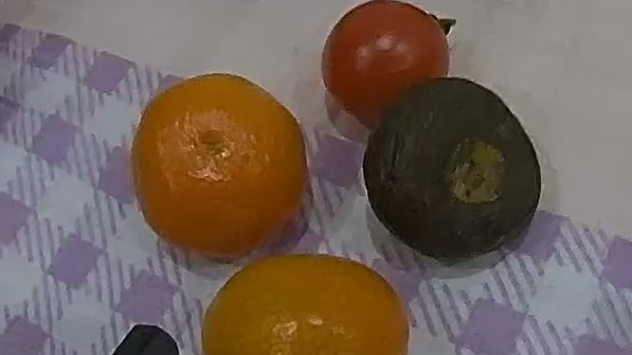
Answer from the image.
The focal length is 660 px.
Which way does the big dark fruit at pixel [450, 159] need to move, left or right, to be horizontally centred in the photo?
1) left 2) right

1

Image-space vertical direction of the red tomato at pixel [385, 45] relative to the big dark fruit at pixel [450, 159]: up or down?
1) down 2) up

2

Hey, can you tell me if the big dark fruit at pixel [450, 159] is wider than 16mm?
1) Yes 2) No

1

